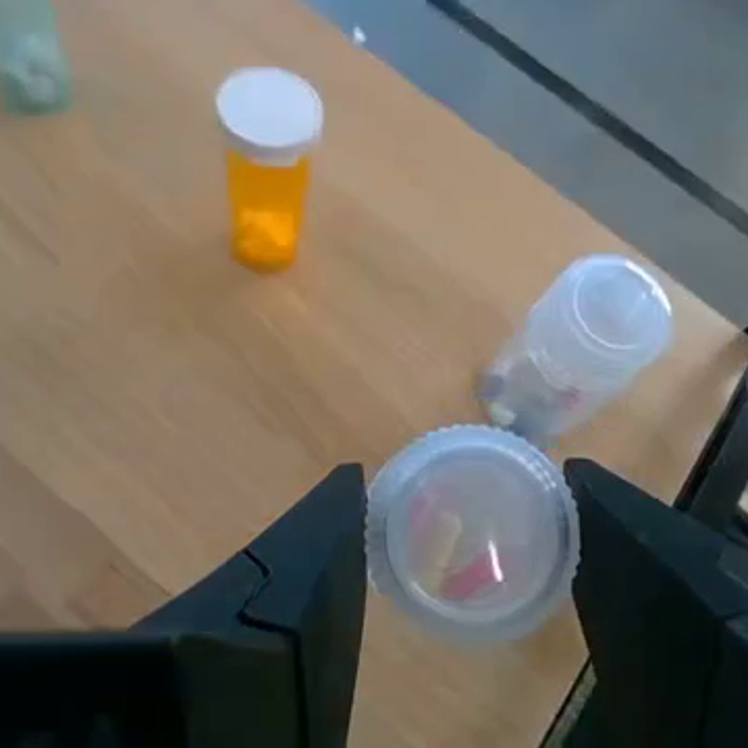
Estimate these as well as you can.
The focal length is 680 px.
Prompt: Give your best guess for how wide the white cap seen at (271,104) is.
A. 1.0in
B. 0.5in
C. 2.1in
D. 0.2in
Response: A

